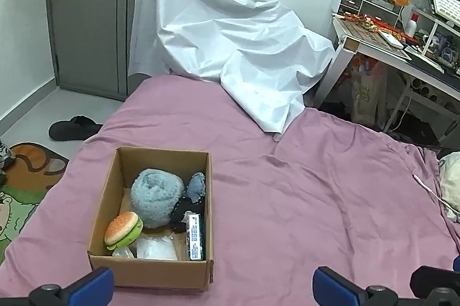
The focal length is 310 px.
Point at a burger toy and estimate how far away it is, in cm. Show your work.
Pixel: (123, 228)
Opposite edges: (104, 245), (140, 217)
Apparent size = sqrt((140 - 104)^2 + (245 - 217)^2) = 46 px
Actual size: about 6.3 cm
Distance = focal length * actual size / apparent size = 310 * 6.3 / 46 = 42.5 cm
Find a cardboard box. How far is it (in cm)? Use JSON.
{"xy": [152, 271], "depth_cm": 36.5}
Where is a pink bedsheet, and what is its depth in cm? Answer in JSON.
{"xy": [299, 210], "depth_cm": 53.6}
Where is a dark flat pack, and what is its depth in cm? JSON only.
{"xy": [196, 236], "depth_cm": 42.1}
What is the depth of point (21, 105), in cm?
132.7
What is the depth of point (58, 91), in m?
1.543
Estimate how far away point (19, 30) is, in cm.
110.7
